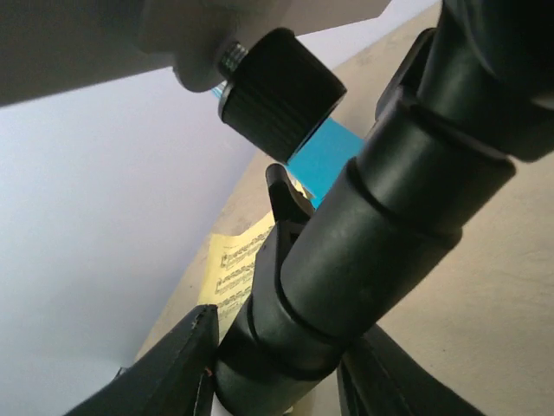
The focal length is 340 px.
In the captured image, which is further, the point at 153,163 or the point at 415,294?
the point at 153,163

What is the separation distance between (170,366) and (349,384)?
47mm

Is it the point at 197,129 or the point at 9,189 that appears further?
the point at 197,129

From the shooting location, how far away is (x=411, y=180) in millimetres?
55

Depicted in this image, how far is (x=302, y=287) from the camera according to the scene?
0.072m

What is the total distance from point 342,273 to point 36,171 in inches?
30.59

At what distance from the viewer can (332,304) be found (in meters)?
0.069

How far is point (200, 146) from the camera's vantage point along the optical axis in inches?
32.27

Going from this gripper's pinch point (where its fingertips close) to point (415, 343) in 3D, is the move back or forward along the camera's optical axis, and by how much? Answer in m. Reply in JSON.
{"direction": "forward", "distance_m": 0.125}

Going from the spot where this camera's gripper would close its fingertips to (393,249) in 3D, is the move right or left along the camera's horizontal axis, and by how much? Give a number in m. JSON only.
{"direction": "right", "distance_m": 0.020}

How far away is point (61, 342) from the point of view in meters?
0.676

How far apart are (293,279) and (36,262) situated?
0.762 m

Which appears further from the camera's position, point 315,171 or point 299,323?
point 315,171

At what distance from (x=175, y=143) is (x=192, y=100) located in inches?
4.49

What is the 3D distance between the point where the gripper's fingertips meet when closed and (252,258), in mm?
407

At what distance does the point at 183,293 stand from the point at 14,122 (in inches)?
18.32

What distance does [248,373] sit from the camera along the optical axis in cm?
8.3

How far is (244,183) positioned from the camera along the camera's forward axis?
2.455ft

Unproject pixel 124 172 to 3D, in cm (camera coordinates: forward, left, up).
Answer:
(73.8, 33.5, 7.5)

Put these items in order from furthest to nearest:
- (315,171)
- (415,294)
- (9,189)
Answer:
(9,189) → (315,171) → (415,294)

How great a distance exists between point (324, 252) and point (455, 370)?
177 mm

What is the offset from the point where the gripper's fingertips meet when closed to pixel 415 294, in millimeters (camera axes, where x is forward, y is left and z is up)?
(145, -98, -29)

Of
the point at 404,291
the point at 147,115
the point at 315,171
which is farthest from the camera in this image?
the point at 147,115

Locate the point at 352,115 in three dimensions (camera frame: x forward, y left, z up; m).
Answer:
(0.493, -0.110, 0.132)

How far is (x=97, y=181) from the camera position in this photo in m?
0.713

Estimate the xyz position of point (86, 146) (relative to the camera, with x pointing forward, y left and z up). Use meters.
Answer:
(0.705, 0.401, 0.124)

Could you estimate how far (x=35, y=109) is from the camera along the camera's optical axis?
0.666 m
